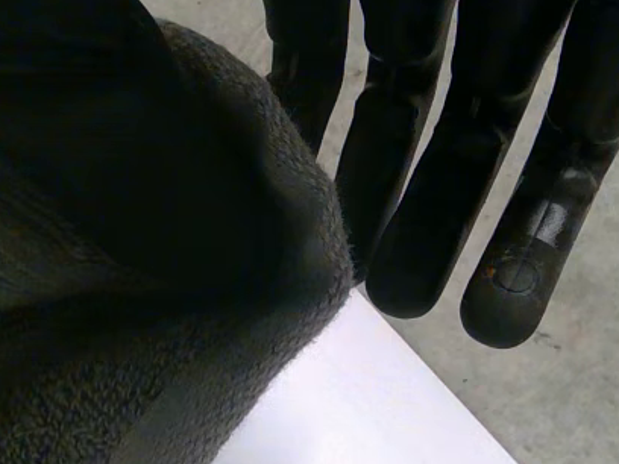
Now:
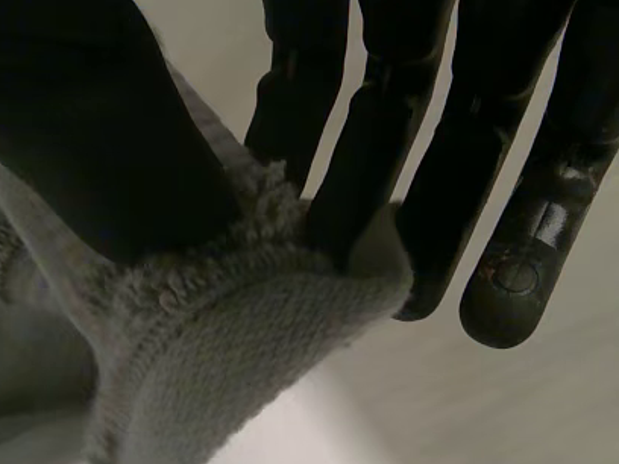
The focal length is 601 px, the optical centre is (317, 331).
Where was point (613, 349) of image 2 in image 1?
out of view
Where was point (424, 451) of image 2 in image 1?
[540, 399]
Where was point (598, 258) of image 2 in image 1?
out of view
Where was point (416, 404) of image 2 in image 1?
[528, 352]
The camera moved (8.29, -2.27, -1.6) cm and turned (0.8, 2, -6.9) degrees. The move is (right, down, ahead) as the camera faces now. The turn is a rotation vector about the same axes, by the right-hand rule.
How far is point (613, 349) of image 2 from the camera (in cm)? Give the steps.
Match in image 1: out of view, so can't triangulate
Depth ≈ 54.4 cm
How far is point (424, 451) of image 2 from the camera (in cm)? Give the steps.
Match in image 1: (540, 399)
Lens distortion: small
Without the rotation = (540, 399) rotated by (-0.8, -2, 6.9) degrees = (507, 431)
Parallax in x = 507 − 424 = 83 px
Pixels from centre = 507 − 317 = 190 px
Depth = (focal length × move right − pixels from centre × move ahead) / parallax = (601 × 8.29 − 190 × (-1.6)) / 83 = (4982.29 − (-304)) / 83 = 5286.29 / 83 = 63.7 cm
